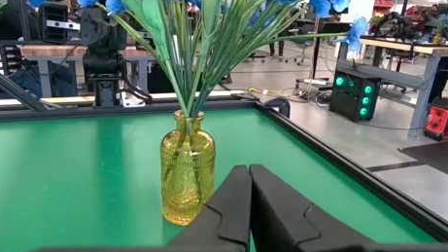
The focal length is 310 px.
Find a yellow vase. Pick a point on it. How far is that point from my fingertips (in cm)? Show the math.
Where the fingertips would meet: at (242, 182), depth: about 10.9 cm
Yellow vase: at (187, 148), depth: about 34.0 cm
Forward = object depth - fingertip depth = 34.0 - 10.9 = 23.1 cm
Right of the fingertips: about -3.7 cm
Down from the fingertips: about 0.2 cm
Straight-line distance = sqrt(forward^2 + right^2 + down^2) = sqrt(23.1^2 + (-3.7)^2 + 0.2^2) = 23.4 cm
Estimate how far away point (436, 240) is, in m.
0.35
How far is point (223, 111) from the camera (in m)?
0.75
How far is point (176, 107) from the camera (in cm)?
73.9
